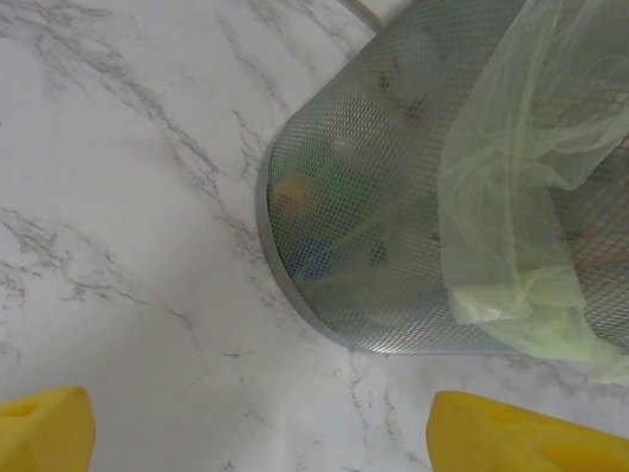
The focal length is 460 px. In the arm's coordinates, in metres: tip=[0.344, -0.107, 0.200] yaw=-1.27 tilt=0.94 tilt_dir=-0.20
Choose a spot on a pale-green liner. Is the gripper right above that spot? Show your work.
Pale-green liner: at (518, 165)
Going straight down, the gripper lands at: (67, 401)
Offset right in the picture ≈ 0.106 m
Offset up in the picture ≈ 0.085 m
Picture right, in the arm's axes = (cos(yaw), sin(yaw)) = (cos(-1.27), sin(-1.27)) = (0.296, -0.955)
Picture up, in the arm's axes = (-sin(yaw), cos(yaw)) = (0.955, 0.296)
Move = offset right × picture right + offset up × picture up = 0.106 × (0.296, -0.955) + 0.085 × (0.955, 0.296) = (0.113, -0.076) m
Target = tip + move = (0.344, -0.107) + (0.113, -0.076) = (0.457, -0.183) m
Distance to move = √(0.113² + (-0.076)²) = 0.136 m
Lined up (within 0.02 m)? 0.136 ≥ 0.02, so no
